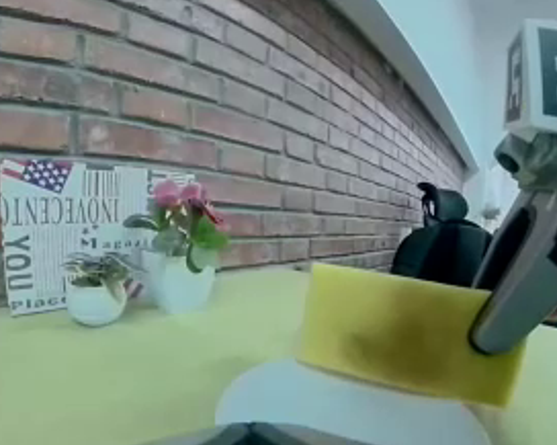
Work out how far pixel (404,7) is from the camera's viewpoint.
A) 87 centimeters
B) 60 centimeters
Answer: A
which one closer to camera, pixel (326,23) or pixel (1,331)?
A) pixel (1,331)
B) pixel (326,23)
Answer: A
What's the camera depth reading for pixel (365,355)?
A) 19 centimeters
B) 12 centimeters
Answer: A
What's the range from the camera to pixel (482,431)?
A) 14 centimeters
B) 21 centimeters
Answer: A
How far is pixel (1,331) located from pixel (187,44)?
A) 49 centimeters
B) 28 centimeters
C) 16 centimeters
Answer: A
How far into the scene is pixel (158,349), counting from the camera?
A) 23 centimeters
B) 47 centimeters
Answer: A
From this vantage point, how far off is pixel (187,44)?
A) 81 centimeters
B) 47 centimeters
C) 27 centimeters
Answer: B
